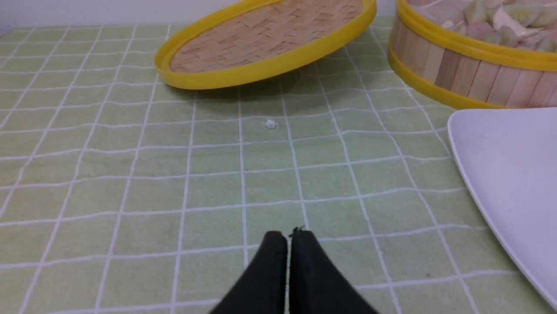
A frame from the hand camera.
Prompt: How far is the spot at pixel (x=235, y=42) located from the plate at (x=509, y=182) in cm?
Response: 34.4

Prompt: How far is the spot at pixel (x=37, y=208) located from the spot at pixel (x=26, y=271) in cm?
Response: 6.0

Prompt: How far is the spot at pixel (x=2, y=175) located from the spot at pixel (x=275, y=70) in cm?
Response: 25.2

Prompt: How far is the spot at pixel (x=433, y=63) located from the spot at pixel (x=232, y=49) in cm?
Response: 23.4

